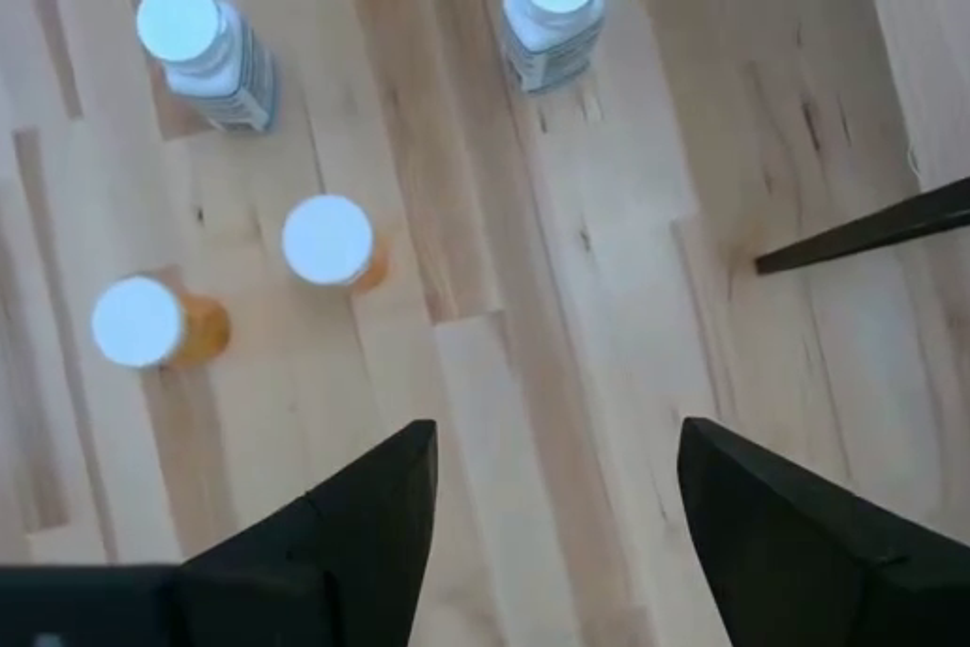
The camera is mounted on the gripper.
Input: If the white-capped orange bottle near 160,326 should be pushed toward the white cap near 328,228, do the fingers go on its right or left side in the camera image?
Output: Left.
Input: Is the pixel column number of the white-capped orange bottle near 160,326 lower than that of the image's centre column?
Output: Yes.
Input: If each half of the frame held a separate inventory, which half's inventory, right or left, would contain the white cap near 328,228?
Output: Left.
